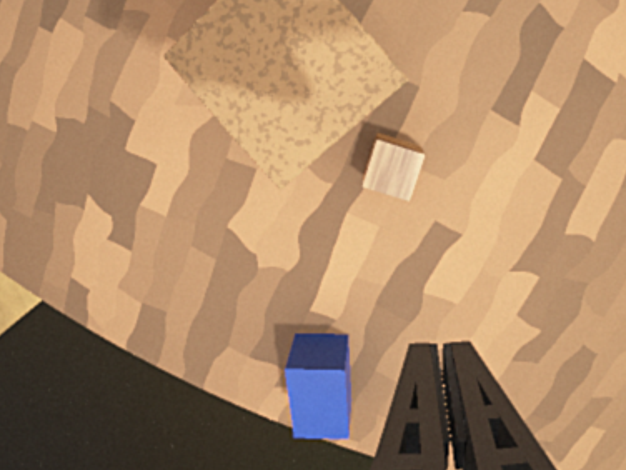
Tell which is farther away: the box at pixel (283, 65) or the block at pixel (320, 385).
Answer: The block
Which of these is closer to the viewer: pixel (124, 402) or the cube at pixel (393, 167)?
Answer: The cube at pixel (393, 167)
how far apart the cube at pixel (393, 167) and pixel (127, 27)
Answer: Roughly 0.199 m
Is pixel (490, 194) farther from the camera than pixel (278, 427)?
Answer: No
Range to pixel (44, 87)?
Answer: Roughly 0.314 m
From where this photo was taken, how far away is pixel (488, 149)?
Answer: Roughly 0.289 m
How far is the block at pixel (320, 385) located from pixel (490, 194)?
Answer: Roughly 0.167 m
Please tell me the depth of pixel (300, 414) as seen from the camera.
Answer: Roughly 0.324 m
